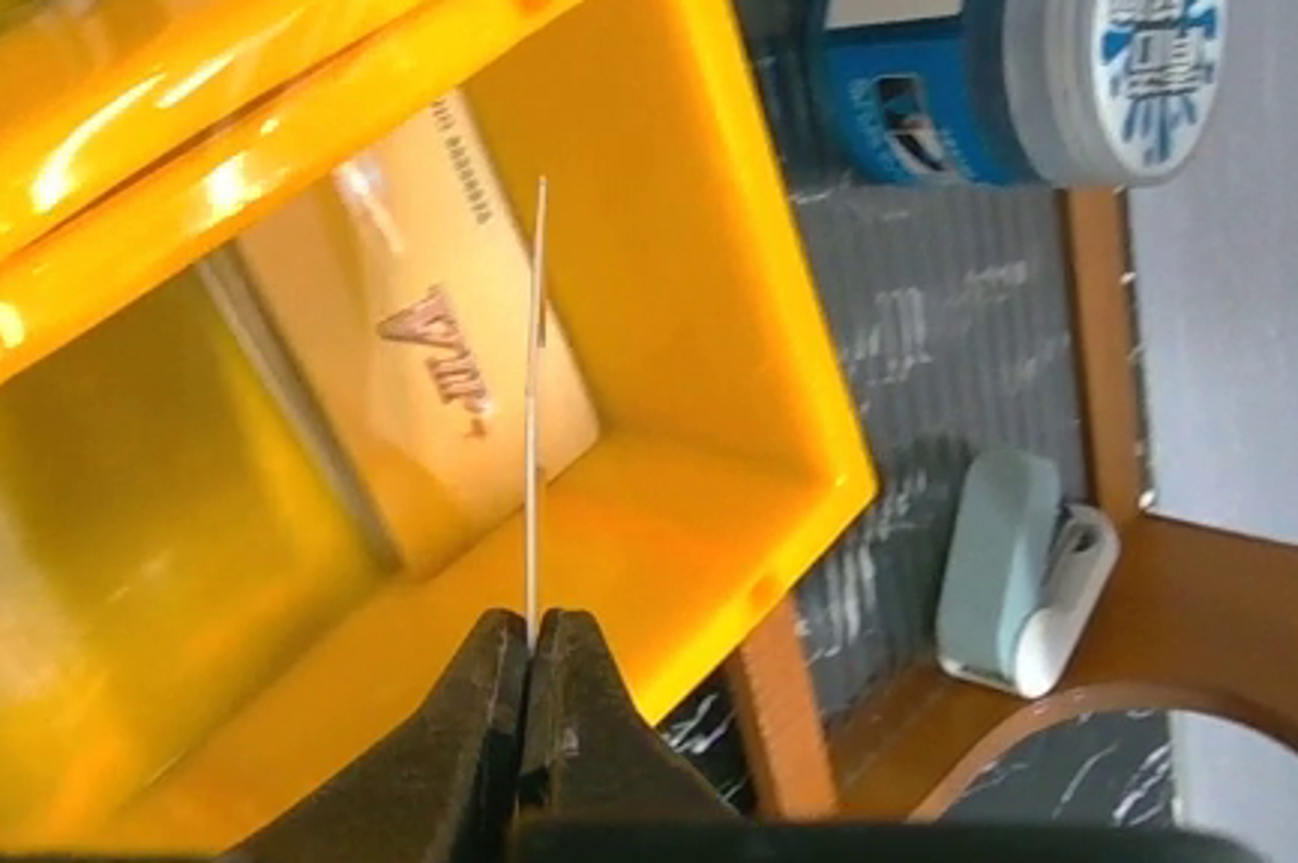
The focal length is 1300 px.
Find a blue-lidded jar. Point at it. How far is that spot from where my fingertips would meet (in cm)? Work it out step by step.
Where the fingertips would meet: at (530, 635), depth ≈ 14.9 cm
Blue-lidded jar: at (1014, 25), depth ≈ 26.2 cm
Forward = object depth − fingertip depth = 26.2 − 14.9 = 11.3 cm
Right of the fingertips ≈ 9.2 cm
Down from the fingertips ≈ -11.0 cm
Total distance = √(forward² + right² + down²) = √(11.3² + 9.2² + (-11.0)²) = 18.3 cm
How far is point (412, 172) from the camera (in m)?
0.24
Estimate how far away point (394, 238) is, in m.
0.24
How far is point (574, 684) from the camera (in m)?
0.11
